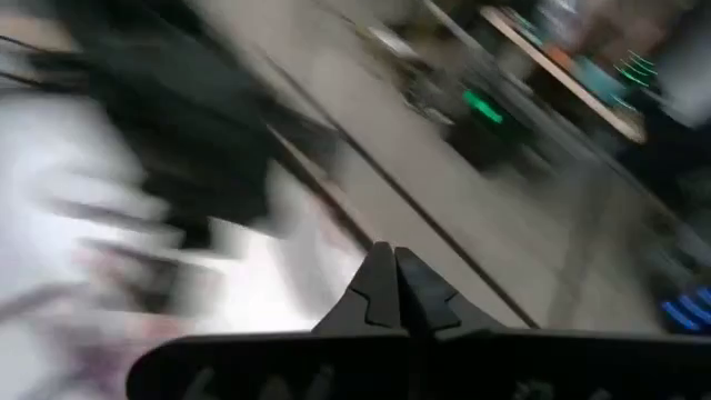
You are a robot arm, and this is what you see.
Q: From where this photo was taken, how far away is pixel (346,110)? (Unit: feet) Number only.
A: 8.1
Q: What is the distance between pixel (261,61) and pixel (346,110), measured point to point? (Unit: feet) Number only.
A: 2.1
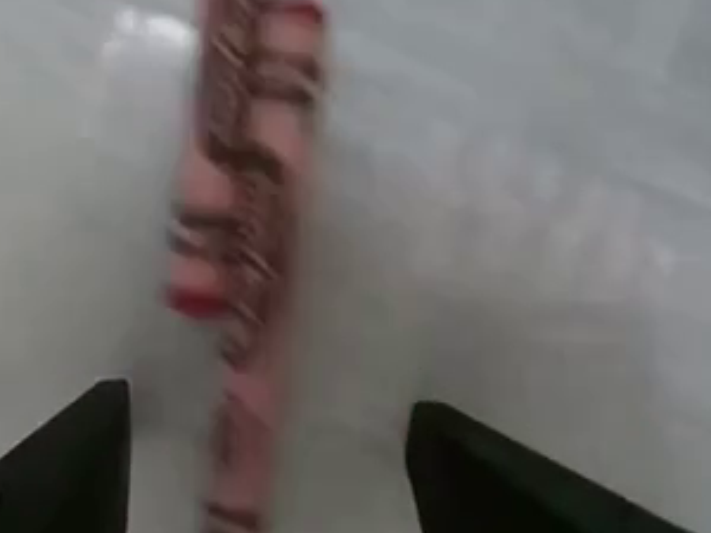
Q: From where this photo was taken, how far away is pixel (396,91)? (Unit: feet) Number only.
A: 0.3
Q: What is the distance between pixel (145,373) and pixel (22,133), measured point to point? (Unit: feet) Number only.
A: 0.1
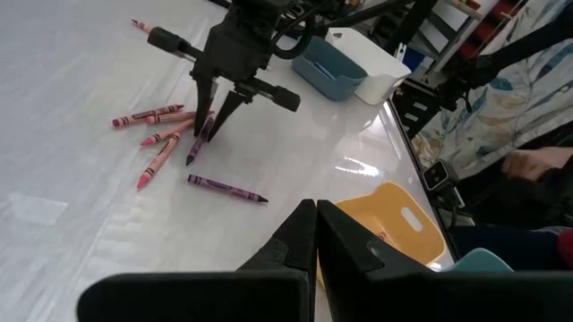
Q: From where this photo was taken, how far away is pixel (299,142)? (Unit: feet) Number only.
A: 1.5
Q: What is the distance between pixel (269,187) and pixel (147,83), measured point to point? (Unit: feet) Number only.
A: 0.7
